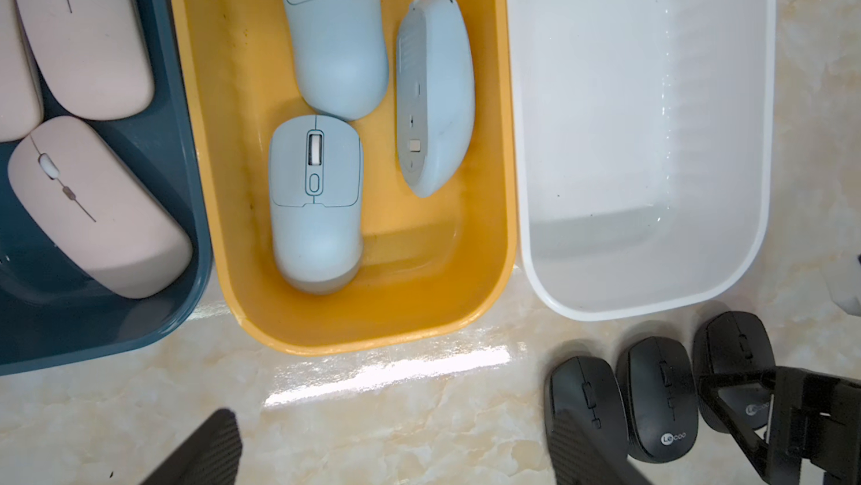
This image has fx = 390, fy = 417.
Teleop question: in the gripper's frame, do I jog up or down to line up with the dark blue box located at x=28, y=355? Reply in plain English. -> The gripper should go down.
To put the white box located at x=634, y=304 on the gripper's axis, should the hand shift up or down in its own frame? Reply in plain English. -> Shift down.
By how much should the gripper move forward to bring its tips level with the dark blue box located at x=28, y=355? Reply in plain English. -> 3.2 in in the pointing direction.
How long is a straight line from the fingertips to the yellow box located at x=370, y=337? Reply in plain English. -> 4.9 in from the fingertips.
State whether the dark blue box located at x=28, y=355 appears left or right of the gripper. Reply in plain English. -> Left!
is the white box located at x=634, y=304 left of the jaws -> no
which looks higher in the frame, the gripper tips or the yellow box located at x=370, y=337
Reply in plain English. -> In the frame, the yellow box located at x=370, y=337 appears higher than the gripper tips.
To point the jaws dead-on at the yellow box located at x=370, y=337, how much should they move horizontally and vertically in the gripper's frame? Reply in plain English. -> Shift 0.6 in left and 2.7 in down.
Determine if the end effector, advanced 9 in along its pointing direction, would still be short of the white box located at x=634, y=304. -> no
